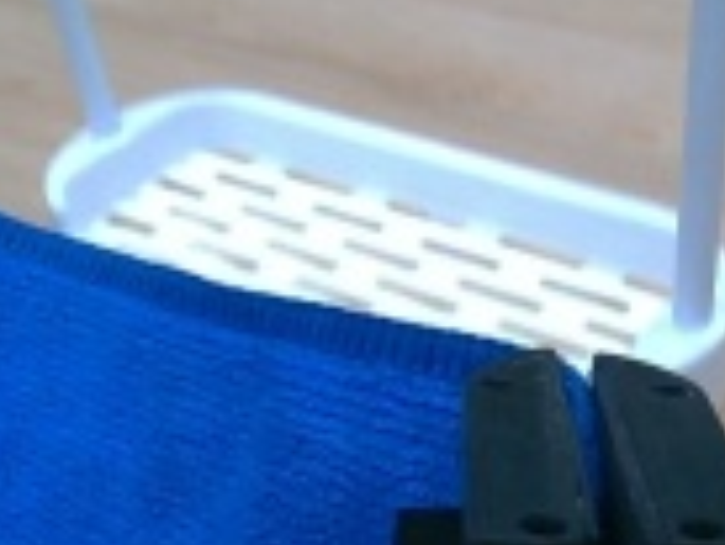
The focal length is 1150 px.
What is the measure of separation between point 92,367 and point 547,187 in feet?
0.388

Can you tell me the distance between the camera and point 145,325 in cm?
17.9

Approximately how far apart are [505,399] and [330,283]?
158 mm

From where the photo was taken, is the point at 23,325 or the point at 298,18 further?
the point at 298,18

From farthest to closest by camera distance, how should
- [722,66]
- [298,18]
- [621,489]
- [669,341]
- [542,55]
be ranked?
[298,18] → [542,55] → [669,341] → [722,66] → [621,489]

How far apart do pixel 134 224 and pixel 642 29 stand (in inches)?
7.08

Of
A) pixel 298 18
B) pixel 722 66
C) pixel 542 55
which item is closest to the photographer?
pixel 722 66

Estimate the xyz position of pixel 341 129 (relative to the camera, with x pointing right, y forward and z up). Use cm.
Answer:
(-0.4, 29.2, 3.4)

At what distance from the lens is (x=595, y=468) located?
0.099m

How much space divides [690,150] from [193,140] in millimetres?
152

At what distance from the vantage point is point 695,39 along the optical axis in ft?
0.593

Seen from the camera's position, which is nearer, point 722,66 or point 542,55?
point 722,66

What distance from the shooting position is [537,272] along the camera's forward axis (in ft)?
0.826

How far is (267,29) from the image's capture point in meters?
0.398

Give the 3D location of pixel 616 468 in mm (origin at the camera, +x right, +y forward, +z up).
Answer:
(20, 88, -15)

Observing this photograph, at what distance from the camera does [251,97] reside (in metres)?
0.306

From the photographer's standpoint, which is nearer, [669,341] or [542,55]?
[669,341]

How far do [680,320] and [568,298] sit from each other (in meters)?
0.036

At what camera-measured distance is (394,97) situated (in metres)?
0.349

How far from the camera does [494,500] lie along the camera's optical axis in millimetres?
83

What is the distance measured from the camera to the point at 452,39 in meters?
0.377

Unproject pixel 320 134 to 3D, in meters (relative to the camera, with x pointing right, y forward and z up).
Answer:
(-0.010, 0.291, 0.033)

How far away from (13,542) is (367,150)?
13.9 cm
